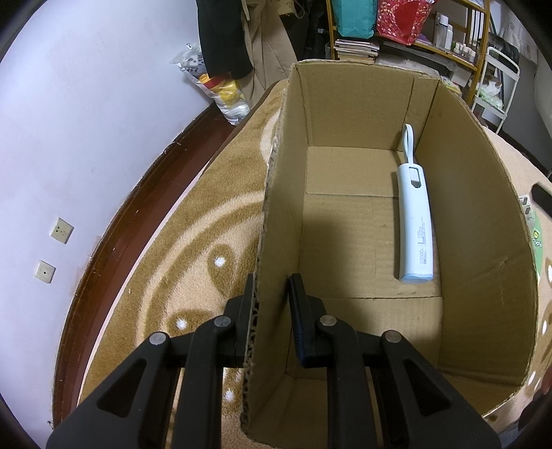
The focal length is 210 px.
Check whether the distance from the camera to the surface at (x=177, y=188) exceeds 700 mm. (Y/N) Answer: Y.
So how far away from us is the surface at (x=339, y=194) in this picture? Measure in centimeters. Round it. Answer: Around 20 cm.
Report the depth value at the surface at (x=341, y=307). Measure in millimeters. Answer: Around 154 mm.
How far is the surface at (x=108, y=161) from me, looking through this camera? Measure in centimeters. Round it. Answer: Around 66 cm.
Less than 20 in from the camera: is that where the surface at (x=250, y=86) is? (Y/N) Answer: N.
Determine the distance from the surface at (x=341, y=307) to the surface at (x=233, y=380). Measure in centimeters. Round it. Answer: Around 11 cm.
